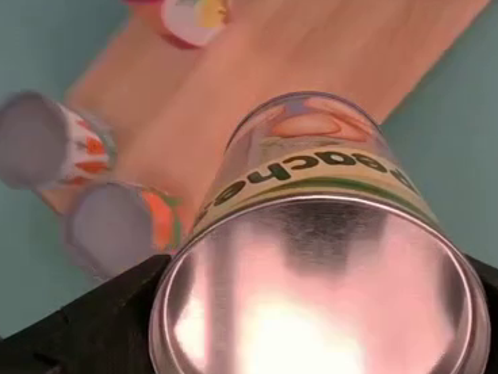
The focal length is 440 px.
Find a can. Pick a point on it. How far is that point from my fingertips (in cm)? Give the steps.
Where the fingertips would meet: pixel (318, 280), depth ≈ 10.9 cm
Can: pixel (50, 144), depth ≈ 29.8 cm
Ahead = object depth - fingertip depth = 29.8 - 10.9 = 18.9 cm
Right of the fingertips ≈ -16.3 cm
Down from the fingertips ≈ -6.0 cm
Total distance = sqrt(ahead^2 + right^2 + down^2) = sqrt(18.9^2 + (-16.3)^2 + (-6.0)^2) = 25.7 cm
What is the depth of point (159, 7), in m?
0.259
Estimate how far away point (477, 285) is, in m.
0.086
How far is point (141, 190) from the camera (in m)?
0.290
